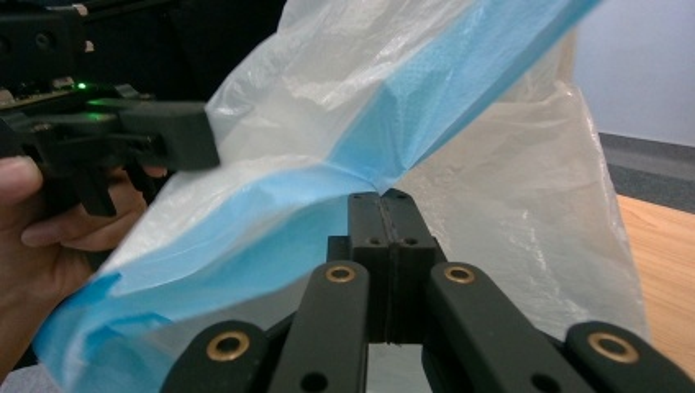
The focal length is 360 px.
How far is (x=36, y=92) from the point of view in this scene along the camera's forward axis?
169 mm

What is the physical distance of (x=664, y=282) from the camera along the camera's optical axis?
0.363 m

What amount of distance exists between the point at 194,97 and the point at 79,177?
1.032 meters

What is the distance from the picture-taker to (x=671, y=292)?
0.354 meters

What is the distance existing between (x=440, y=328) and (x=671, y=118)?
1.903 m

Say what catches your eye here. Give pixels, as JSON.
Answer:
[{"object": "bag", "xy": [510, 182]}]

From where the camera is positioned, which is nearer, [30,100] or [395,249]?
[395,249]

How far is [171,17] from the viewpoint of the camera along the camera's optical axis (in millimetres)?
978

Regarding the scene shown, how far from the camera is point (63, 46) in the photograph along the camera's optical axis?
0.558ft

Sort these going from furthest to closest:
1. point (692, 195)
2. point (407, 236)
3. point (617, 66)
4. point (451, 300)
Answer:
1. point (617, 66)
2. point (692, 195)
3. point (407, 236)
4. point (451, 300)

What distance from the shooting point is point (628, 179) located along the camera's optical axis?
1459 mm

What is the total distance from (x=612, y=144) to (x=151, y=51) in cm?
189.5

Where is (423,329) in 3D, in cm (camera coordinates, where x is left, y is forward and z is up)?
(-1.7, 8.0, -3.0)

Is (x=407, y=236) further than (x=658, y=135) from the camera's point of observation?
No

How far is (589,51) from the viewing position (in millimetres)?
1537

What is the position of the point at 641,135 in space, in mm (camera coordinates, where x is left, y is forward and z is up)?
(-1281, 1535, 264)

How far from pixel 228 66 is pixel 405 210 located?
1148 millimetres

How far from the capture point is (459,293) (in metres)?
0.066
